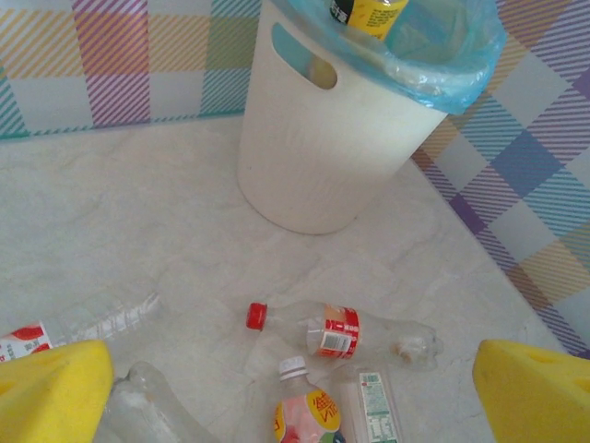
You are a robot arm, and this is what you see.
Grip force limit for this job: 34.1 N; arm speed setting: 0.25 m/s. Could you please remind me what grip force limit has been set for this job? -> The grip force limit for this job is 34.1 N.
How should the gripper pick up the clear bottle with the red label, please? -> Please grip it gently around the middle, as thin plastic can crush easily.
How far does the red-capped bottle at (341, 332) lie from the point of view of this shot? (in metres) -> Roughly 0.413 m
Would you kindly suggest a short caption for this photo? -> Gripper facing scattered plastic litter
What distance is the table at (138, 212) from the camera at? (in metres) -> Roughly 0.492 m
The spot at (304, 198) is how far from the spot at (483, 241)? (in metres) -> Roughly 0.455 m
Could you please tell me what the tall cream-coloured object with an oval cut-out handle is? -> A waste bin
